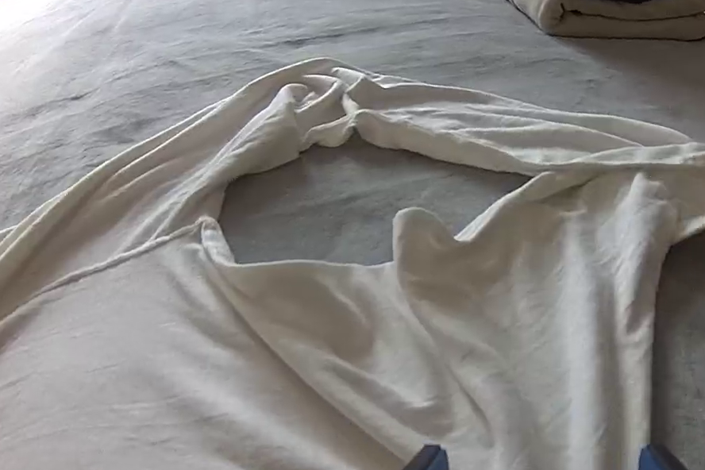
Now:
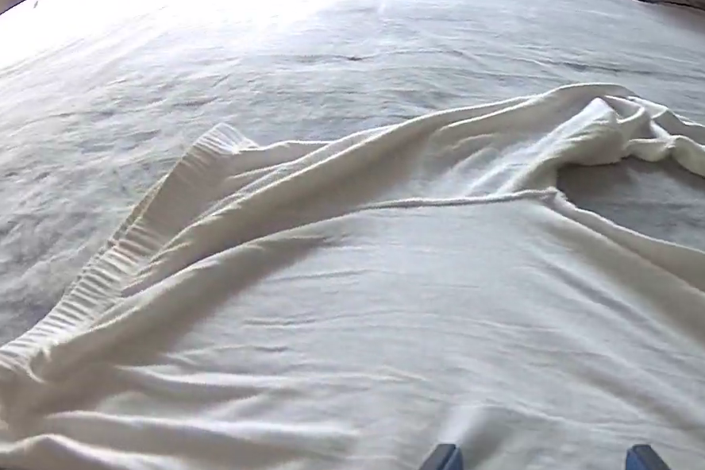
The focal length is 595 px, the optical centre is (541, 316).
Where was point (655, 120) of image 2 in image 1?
[349, 93]
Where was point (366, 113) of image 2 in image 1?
[65, 169]
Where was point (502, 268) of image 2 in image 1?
[141, 337]
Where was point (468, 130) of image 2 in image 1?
[142, 167]
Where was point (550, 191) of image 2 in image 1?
[199, 223]
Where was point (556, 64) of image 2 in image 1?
[274, 46]
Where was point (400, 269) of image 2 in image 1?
[54, 364]
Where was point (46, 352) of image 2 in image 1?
out of view
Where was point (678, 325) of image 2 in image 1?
[312, 362]
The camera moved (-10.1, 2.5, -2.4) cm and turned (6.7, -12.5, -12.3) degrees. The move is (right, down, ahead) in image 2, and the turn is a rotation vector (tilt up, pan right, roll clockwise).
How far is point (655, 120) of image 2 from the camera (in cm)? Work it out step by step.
Same point in image 1: (349, 93)
Lens distortion: too large to triangulate
Depth ~ 42.4 cm
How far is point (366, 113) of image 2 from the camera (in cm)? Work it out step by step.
Same point in image 1: (65, 169)
Lens distortion: too large to triangulate
Depth ~ 39.5 cm
